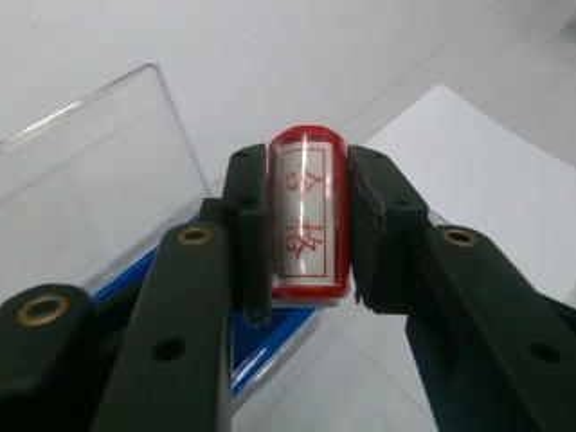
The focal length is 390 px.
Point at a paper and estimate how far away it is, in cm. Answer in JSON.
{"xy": [504, 191], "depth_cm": 26.3}
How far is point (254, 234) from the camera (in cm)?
8.5
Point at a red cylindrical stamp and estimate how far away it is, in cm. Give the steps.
Pixel: (306, 150)
Edges: (306, 126), (310, 299)
Size in pixels = √((310 - 306)² + (299 - 126)²) = 173 px
Real size ≈ 4.8 cm
Depth = focal length · real size / size in pixels = 390 · 4.8 / 173 = 10.8 cm
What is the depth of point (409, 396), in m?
0.197
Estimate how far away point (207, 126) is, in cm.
27.1
